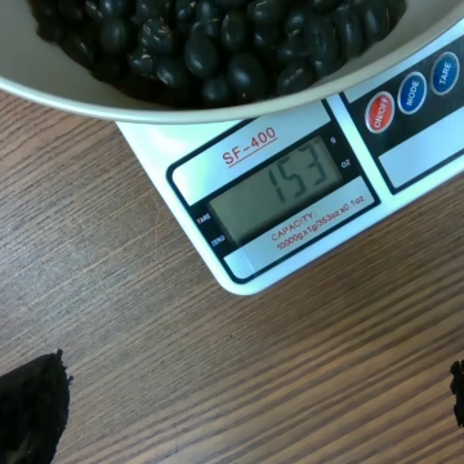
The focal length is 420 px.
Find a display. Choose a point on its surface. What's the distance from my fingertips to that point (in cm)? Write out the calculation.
Where the fingertips would meet: pixel (267, 381), depth ~ 9.5 cm
Display: pixel (266, 197), depth ~ 16.5 cm
Ahead = object depth - fingertip depth = 16.5 - 9.5 = 7.0 cm
Right of the fingertips ~ -0.1 cm
Down from the fingertips ~ -4.8 cm
Straight-line distance = sqrt(ahead**2 + right**2 + down**2) = sqrt(7.0**2 + (-0.1)**2 + (-4.8)**2) = 8.5 cm
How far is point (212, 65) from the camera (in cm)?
15.4
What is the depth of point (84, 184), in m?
0.183
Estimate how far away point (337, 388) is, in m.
0.194
